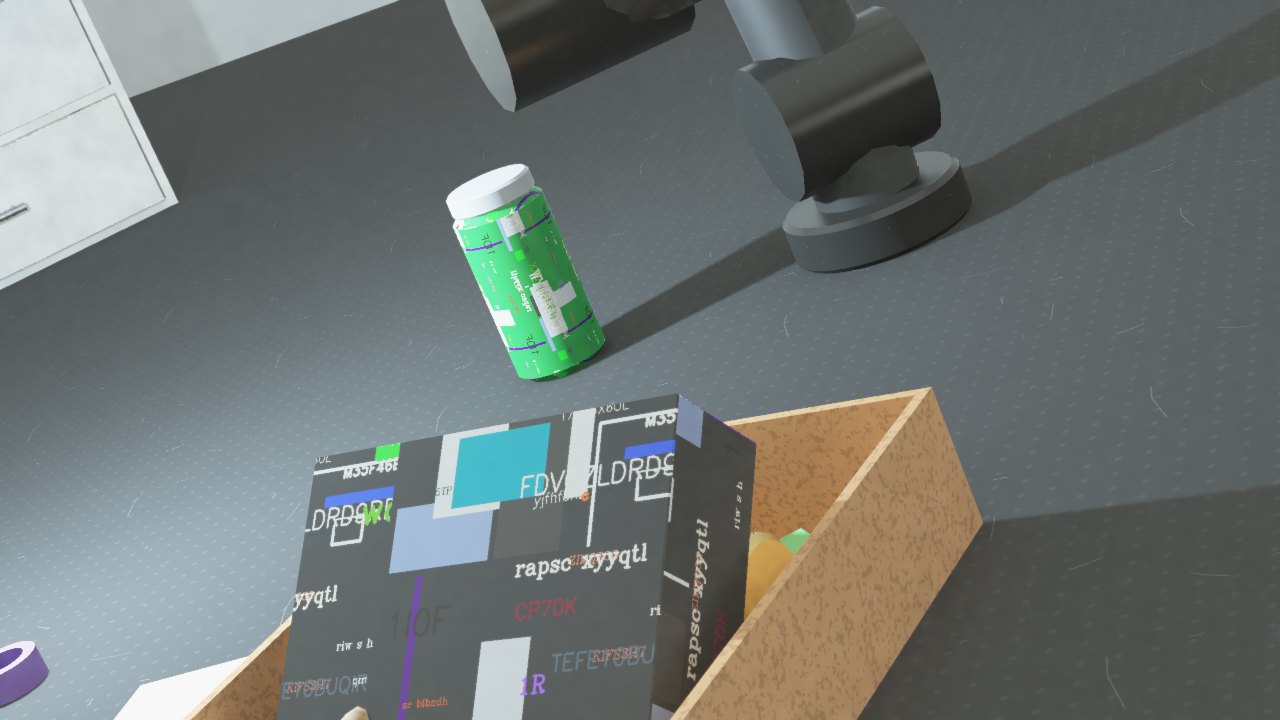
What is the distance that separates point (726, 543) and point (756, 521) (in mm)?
174

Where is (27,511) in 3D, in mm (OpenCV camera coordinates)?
(-485, 120, 1776)

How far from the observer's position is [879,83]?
149.9 cm

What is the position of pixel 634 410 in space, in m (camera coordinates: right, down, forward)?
(-0.002, 0.022, 0.966)

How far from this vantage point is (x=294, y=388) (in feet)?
5.924

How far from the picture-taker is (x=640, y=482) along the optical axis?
3.114 ft

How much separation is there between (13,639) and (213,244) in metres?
1.056

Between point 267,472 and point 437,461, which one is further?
point 267,472

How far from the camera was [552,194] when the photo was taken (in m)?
2.083

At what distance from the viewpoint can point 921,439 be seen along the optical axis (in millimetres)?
1046

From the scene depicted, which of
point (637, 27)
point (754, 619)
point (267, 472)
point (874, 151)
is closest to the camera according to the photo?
point (754, 619)

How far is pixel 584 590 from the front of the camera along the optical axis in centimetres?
94.5

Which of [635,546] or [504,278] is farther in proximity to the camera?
[504,278]

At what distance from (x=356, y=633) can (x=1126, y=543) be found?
34.9 cm

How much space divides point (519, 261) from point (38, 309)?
1.187 meters

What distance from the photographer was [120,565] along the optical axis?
155.4cm

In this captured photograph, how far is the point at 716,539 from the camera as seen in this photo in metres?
0.962
